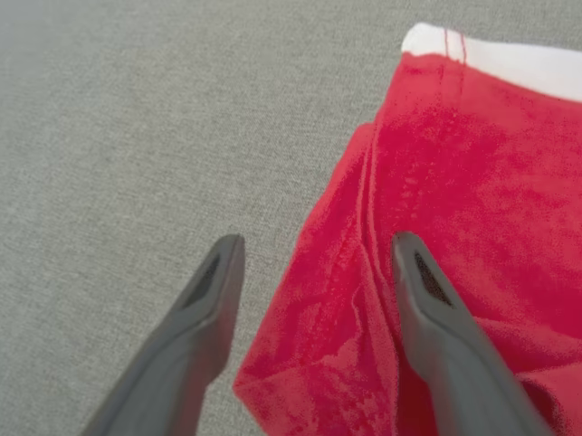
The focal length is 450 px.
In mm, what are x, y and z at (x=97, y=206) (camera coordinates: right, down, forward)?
(-92, -5, 219)

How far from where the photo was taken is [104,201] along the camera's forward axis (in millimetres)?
219

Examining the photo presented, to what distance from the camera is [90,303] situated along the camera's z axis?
0.194m

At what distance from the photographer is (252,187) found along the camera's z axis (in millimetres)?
192

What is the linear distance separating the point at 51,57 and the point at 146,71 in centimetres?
9.6

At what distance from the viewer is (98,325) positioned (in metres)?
0.188

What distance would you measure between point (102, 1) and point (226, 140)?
0.203 metres

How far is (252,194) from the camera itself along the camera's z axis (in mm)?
191

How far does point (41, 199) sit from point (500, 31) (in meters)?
0.238

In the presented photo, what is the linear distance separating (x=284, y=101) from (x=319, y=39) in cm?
4.3

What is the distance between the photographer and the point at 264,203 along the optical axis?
0.186 m

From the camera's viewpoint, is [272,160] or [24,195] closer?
[272,160]

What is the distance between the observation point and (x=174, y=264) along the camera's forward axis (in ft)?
0.615

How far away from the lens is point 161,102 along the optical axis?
0.794 feet

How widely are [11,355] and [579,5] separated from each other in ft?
0.968

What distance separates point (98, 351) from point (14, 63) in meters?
0.246

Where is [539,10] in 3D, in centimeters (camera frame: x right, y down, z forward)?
(11.3, -9.5, 19.4)

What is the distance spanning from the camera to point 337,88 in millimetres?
206

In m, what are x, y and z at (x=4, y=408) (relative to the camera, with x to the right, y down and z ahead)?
(-0.119, 0.079, 0.188)
